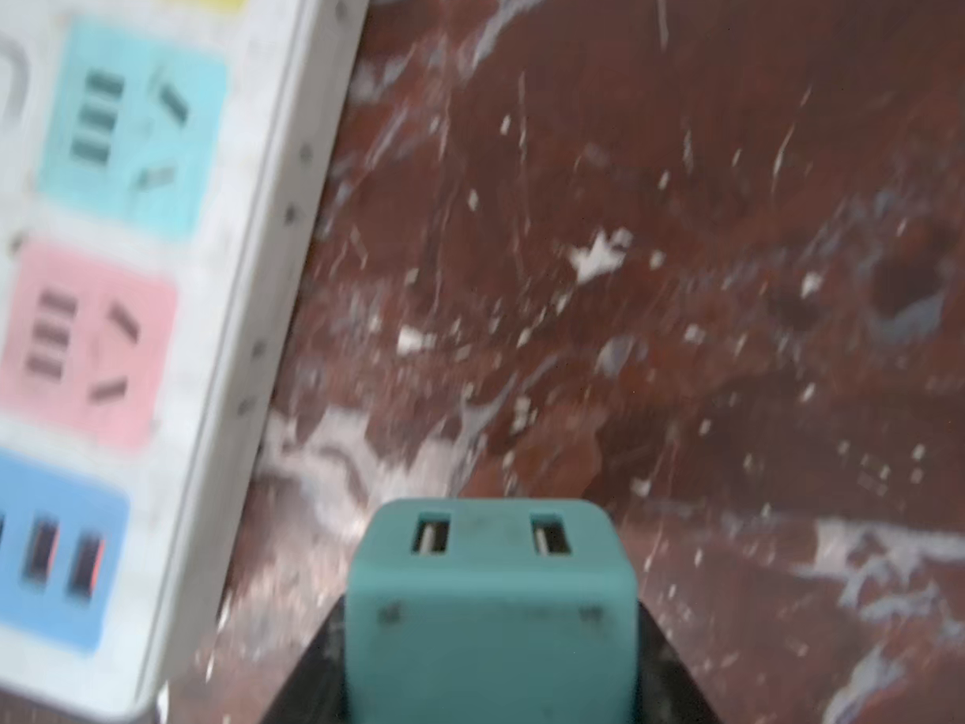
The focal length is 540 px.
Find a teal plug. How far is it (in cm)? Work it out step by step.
Pixel: (495, 593)
Opposite edges: (344, 643), (637, 643)
Size in pixels = 637 − 344 = 293 px
Real size ≈ 3.9 cm
Depth = focal length × real size ÷ size in pixels = 540 × 3.9 ÷ 293 = 7.2 cm
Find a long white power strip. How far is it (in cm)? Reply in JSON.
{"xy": [141, 7], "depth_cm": 10.4}
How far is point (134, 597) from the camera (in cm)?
11.2
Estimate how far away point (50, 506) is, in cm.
11.2
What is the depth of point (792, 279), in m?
0.13
